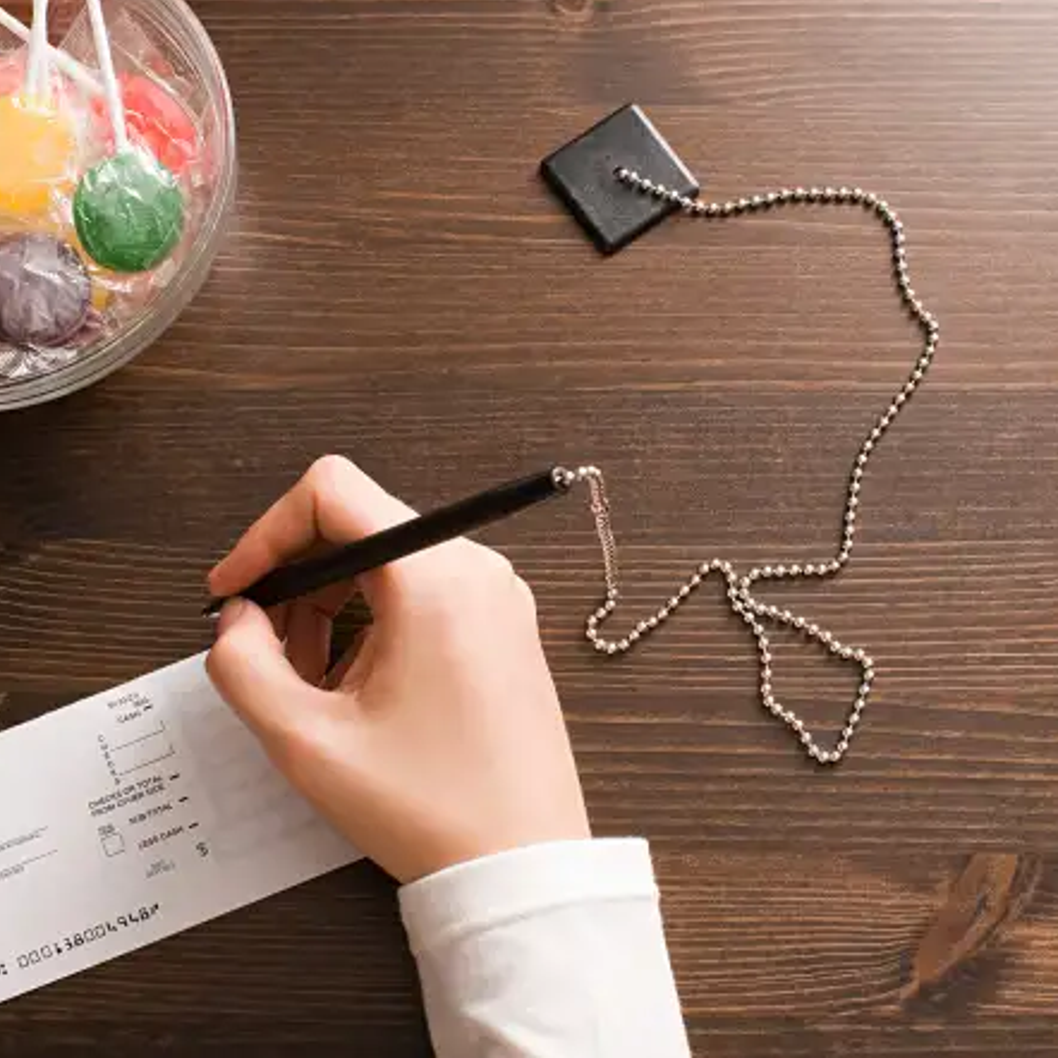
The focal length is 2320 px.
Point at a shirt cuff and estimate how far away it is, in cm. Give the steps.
Pixel: (523, 886)
Endpoints: (400, 915), (649, 858)
Apparent size = sqrt((649 - 400)^2 + (915 - 858)^2) = 255 px
True size ≈ 6.7 cm
Distance from the camera = focal length * true size / apparent size = 2320 * 6.7 / 255 = 61.0 cm
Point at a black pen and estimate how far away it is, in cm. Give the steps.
Pixel: (403, 542)
Endpoints: (207, 613), (570, 475)
Apparent size = sqrt((570 - 207)^2 + (613 - 475)^2) = 388 px
True size ≈ 9.9 cm
Distance from the camera = focal length * true size / apparent size = 2320 * 9.9 / 388 = 59.2 cm
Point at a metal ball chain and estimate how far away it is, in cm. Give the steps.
Pixel: (781, 570)
Endpoints: (767, 709), (810, 187)
Apparent size = sqrt((810 - 767)^2 + (709 - 187)^2) = 524 px
True size ≈ 15.2 cm
Distance from the camera = focal length * true size / apparent size = 2320 * 15.2 / 524 = 67.3 cm
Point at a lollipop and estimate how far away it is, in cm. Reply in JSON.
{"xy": [130, 173], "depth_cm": 62.5}
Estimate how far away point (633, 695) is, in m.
0.67
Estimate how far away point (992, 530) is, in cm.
68.0
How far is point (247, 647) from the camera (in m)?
0.62
